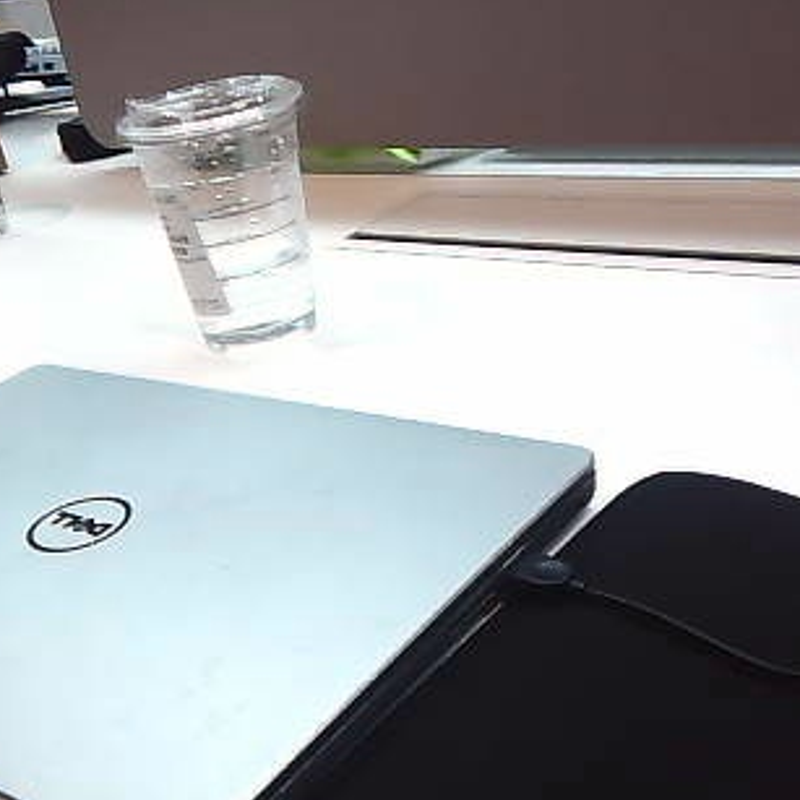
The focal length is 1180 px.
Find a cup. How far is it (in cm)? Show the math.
Location: (214, 142)
Edge pixels: (204, 82), (255, 340)
Span in the image = √((255 − 204)² + (340 − 82)²) = 263 px
Real span ≈ 13.5 cm
Distance from the camera = focal length × real span / span in the image = 1180 × 13.5 / 263 = 60.6 cm
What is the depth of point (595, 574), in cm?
38.1
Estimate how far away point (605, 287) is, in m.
0.612
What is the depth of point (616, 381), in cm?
51.7
